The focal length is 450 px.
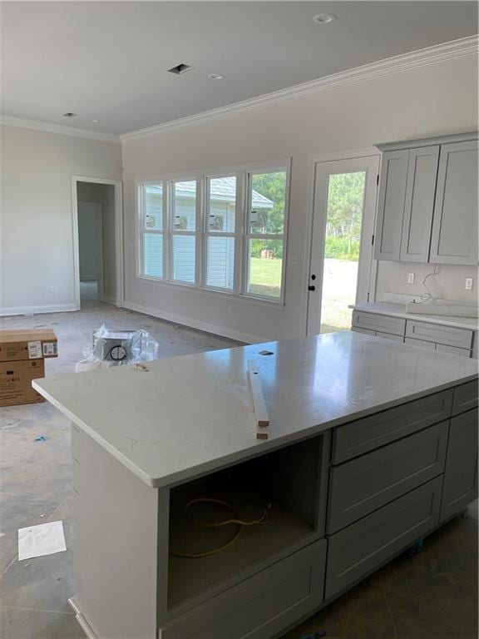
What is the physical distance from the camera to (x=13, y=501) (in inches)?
101

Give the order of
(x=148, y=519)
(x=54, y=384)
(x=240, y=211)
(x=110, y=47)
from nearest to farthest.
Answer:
(x=148, y=519), (x=54, y=384), (x=110, y=47), (x=240, y=211)

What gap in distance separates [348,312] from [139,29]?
3.35 meters

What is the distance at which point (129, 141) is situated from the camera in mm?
8352

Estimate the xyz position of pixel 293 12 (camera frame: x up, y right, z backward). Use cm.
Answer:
(230, 40, -338)

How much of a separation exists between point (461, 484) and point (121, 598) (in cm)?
175

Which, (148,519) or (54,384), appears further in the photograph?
(54,384)

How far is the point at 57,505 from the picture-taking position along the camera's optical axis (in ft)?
8.32

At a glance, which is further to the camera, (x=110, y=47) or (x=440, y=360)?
(x=110, y=47)

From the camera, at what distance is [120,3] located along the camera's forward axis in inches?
130

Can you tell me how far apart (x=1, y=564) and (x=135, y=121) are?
6.62 meters

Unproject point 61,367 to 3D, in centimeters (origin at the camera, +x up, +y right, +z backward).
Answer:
(-53, -197, -500)

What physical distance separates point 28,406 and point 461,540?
3455 mm

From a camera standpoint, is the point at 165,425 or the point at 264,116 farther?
the point at 264,116

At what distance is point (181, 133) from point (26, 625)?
6.74m

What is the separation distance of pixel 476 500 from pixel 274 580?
1819mm

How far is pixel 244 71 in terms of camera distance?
15.4 feet

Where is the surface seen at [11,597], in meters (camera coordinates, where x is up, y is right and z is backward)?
(-1.16, -0.95, -1.88)

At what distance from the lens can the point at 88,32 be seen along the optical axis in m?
3.88

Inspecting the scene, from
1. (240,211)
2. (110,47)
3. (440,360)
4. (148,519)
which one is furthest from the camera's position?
(240,211)

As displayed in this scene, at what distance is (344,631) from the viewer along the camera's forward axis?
5.75 feet

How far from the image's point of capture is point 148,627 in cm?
128

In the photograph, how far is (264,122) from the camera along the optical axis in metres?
5.74
